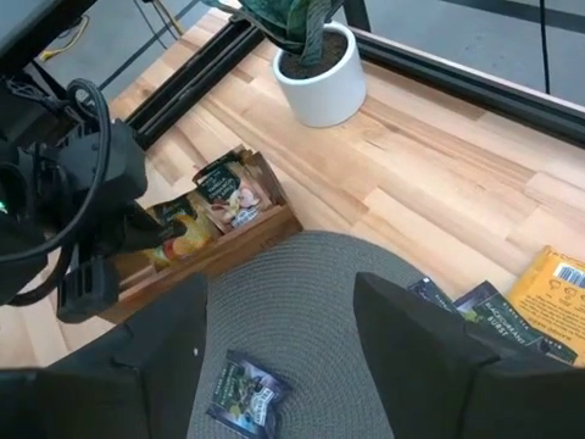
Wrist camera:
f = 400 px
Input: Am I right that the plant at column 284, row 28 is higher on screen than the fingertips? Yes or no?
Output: yes
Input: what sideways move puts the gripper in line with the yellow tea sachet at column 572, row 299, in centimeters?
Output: 23.3 centimeters right
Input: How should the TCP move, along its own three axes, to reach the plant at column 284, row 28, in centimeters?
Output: 2.5 centimeters right, 9.9 centimeters up, 34.2 centimeters forward
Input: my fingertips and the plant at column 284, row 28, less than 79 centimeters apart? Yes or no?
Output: yes
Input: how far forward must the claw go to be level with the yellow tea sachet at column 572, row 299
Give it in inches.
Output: approx. 6.3 inches
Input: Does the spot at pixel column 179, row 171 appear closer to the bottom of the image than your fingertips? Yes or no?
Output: no
